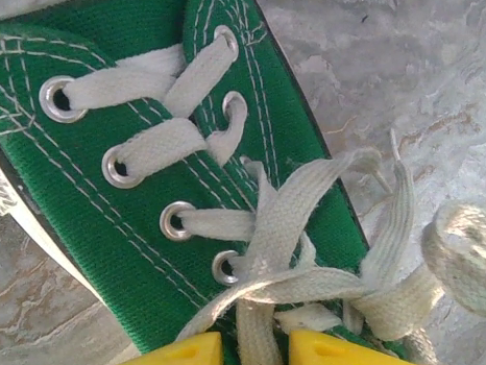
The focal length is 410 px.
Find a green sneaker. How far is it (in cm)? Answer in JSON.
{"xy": [112, 92], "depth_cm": 8.4}
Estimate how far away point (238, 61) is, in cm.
10.8
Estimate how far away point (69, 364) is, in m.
0.114
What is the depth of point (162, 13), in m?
0.095
